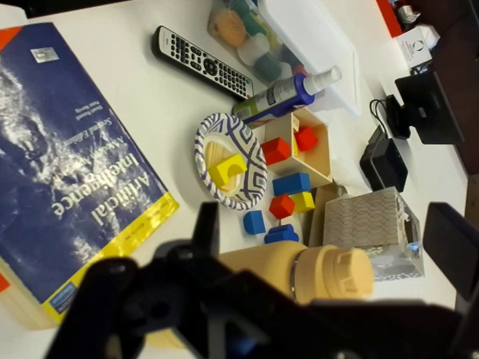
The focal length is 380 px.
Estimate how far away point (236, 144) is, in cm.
61.8
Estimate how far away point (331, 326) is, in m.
0.08
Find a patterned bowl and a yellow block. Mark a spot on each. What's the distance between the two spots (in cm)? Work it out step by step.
Patterned bowl: pixel (253, 185), depth ≈ 61.6 cm
Yellow block: pixel (227, 170), depth ≈ 56.5 cm
Offset in the image plane ≈ 4.6 cm
Depth offset = 61.6 - 56.5 = 5.1 cm
Total distance = √(offset in the image plane² + depth offset²) = √(4.6² + 5.1²) = 6.9 cm
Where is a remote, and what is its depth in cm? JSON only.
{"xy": [207, 65], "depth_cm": 61.6}
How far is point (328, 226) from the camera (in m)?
0.68
